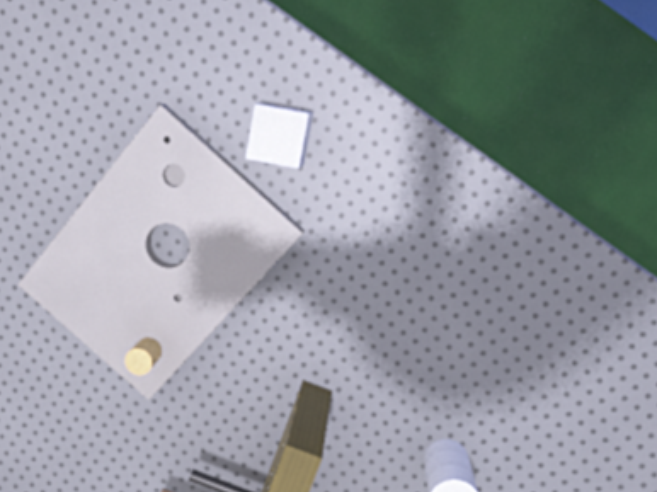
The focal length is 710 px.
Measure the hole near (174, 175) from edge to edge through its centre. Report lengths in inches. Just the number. 0.6
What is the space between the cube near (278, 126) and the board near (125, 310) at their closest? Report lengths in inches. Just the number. 0.6
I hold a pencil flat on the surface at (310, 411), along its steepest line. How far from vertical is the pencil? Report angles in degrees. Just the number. 0
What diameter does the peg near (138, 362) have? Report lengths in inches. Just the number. 0.7
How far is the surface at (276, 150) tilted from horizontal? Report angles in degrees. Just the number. 0
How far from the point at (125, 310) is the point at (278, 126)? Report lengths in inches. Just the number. 6.7
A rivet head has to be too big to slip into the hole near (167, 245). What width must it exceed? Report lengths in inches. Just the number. 1.2
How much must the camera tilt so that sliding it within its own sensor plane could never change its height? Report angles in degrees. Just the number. 12
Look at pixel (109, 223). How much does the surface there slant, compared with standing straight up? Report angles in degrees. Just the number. 90
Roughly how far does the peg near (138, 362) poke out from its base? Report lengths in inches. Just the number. 0.9
